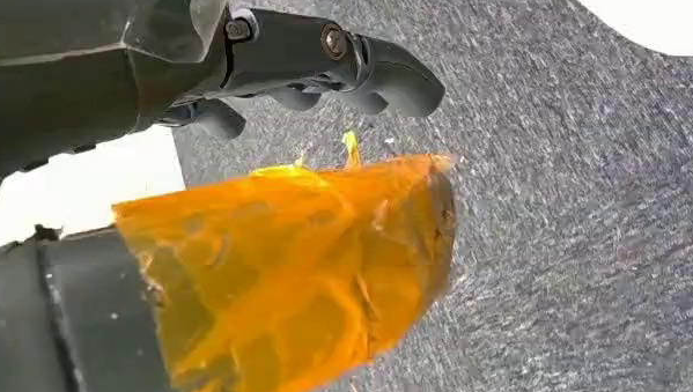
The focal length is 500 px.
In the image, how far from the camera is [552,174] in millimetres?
434

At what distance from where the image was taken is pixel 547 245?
1.436 feet

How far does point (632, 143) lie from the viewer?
1.276ft

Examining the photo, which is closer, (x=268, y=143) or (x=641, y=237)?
(x=641, y=237)

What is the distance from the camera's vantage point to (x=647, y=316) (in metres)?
0.38

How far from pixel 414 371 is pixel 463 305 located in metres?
0.11

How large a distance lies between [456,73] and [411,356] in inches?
12.07

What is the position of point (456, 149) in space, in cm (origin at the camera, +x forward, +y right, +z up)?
(50.8, 10.7, 4.5)

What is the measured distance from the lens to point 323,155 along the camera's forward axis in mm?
679

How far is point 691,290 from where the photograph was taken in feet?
1.18

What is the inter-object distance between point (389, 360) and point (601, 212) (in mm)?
294

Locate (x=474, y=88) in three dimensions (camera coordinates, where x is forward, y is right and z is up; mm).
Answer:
(489, 120, 101)

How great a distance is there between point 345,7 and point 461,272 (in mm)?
357

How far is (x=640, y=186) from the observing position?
1.262ft

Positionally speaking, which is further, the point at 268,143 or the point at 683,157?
the point at 268,143

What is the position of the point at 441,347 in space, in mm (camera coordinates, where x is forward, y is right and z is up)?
(525, 99, -161)

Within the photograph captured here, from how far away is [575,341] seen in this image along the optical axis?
0.42 m

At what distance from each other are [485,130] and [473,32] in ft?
0.30

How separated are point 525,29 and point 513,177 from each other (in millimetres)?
127

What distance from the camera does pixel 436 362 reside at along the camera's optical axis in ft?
1.73

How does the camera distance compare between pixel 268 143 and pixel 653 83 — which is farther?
pixel 268 143
